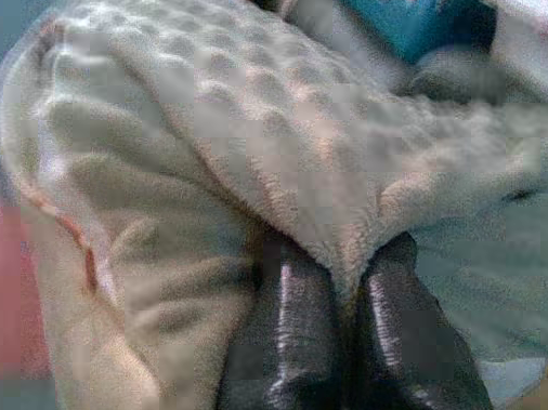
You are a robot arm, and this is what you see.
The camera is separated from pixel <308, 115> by 113 millimeters.
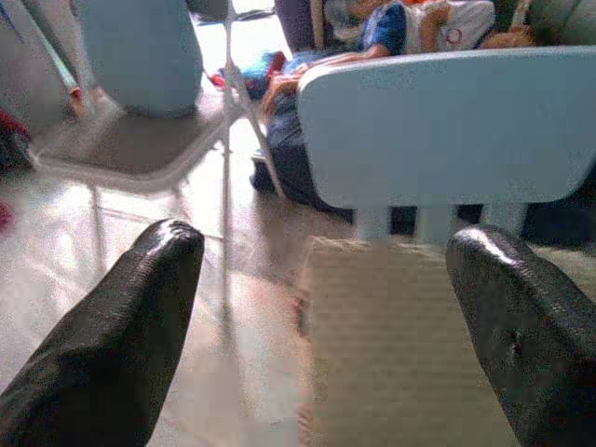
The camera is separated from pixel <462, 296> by 96 millimeters.
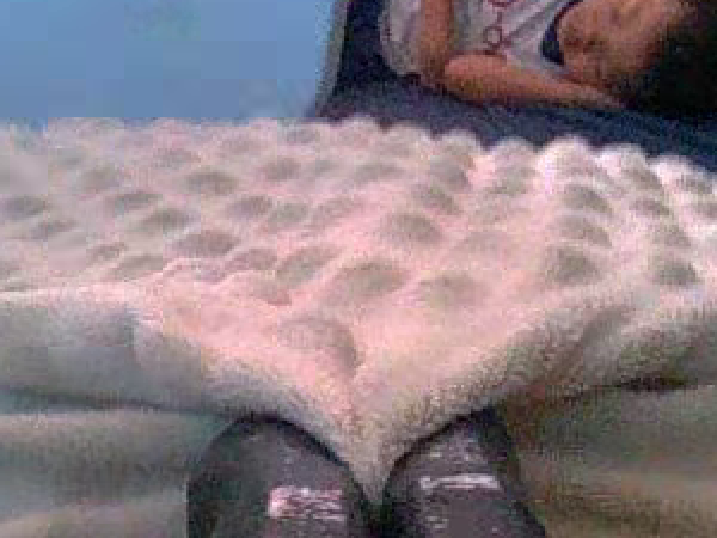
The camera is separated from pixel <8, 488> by 109 millimeters.
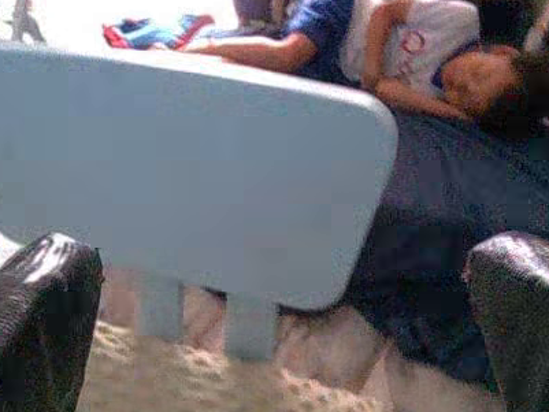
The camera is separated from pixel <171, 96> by 398 millimeters.
